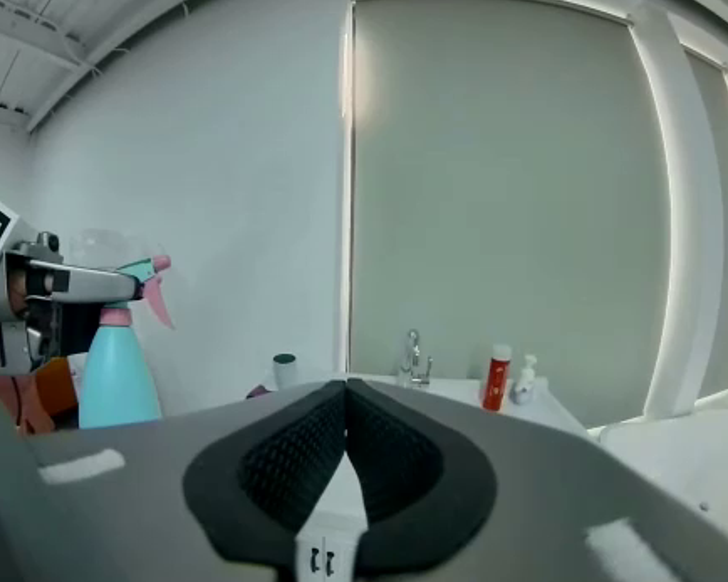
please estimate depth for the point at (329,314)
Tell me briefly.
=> The distance between the lens and the point at (329,314) is 881 mm.
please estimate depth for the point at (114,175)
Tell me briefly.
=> The distance between the lens and the point at (114,175) is 975 mm.
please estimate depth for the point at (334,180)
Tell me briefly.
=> The distance between the lens and the point at (334,180) is 803 mm.
